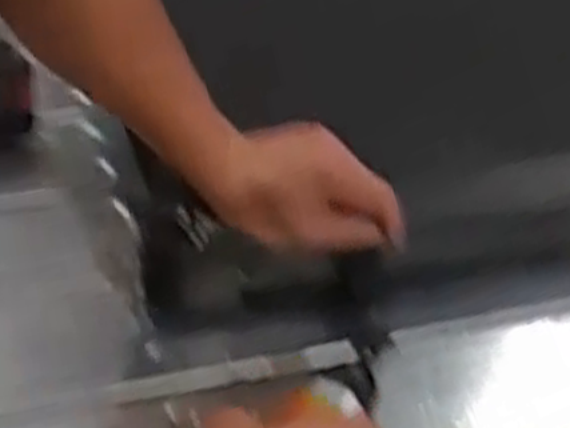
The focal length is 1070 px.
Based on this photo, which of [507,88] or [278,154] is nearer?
[278,154]

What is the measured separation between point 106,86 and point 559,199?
0.380 m

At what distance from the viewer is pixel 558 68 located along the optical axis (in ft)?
4.244

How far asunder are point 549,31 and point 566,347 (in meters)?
0.596

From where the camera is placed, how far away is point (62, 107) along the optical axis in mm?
929

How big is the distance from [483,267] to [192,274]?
23.5 centimetres

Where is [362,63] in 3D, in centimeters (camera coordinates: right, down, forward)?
(9.0, -17.5, 124.1)

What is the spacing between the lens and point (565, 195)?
0.866m

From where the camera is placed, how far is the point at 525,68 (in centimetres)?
129.3

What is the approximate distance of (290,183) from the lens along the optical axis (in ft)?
2.306

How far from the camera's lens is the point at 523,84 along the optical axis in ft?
4.263

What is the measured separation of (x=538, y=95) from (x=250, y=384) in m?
0.724

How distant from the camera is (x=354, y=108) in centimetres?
127.2

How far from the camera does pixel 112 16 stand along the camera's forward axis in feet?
2.140

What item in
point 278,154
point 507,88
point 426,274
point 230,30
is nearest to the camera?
point 278,154

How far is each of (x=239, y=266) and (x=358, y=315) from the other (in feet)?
0.338

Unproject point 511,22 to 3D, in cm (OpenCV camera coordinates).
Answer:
(26.6, -22.7, 126.6)

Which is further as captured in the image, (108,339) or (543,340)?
(543,340)

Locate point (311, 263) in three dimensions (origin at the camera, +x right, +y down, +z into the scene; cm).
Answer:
(1.8, 3.4, 74.3)

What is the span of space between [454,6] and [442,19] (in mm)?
21

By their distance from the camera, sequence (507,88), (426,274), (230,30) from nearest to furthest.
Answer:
(426,274) < (230,30) < (507,88)

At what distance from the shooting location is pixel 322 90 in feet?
4.111

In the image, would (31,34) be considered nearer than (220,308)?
Yes
